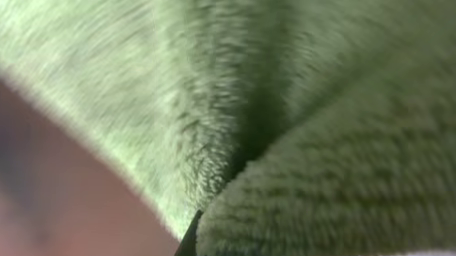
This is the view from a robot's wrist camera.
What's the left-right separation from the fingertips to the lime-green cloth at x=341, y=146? For the lime-green cloth at x=341, y=146: 30mm to the right.
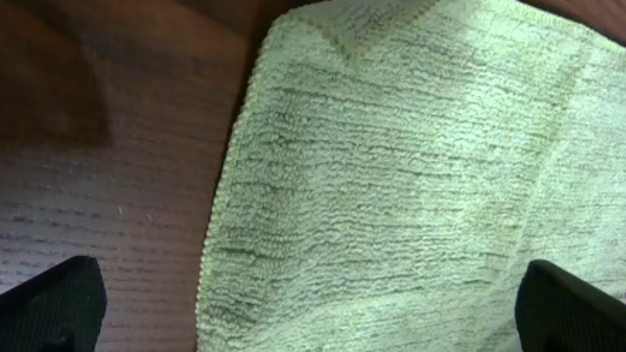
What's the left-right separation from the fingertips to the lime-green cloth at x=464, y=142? For the lime-green cloth at x=464, y=142: 60mm to the right.
